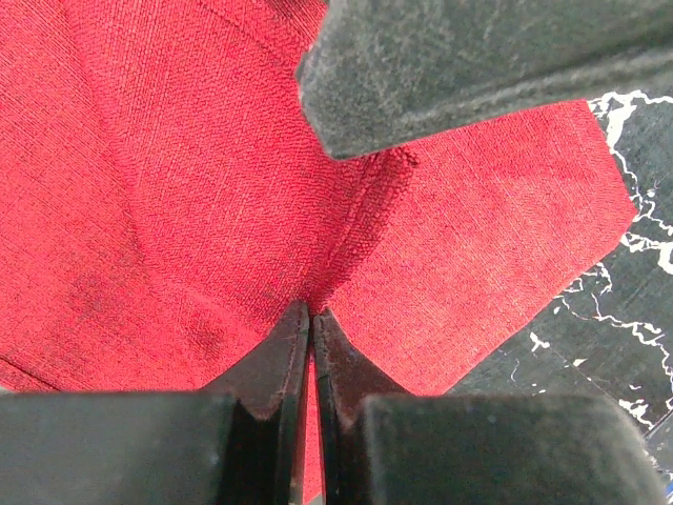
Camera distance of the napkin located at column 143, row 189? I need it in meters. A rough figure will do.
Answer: approx. 0.15 m
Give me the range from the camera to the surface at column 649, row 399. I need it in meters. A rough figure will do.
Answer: approx. 0.29 m
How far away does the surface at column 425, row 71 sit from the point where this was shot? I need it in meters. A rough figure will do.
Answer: approx. 0.06 m
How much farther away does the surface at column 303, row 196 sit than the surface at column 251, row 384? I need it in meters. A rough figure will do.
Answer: approx. 0.06 m
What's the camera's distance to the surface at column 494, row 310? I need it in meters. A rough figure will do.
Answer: approx. 0.21 m
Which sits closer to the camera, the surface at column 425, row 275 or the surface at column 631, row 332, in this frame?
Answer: the surface at column 425, row 275
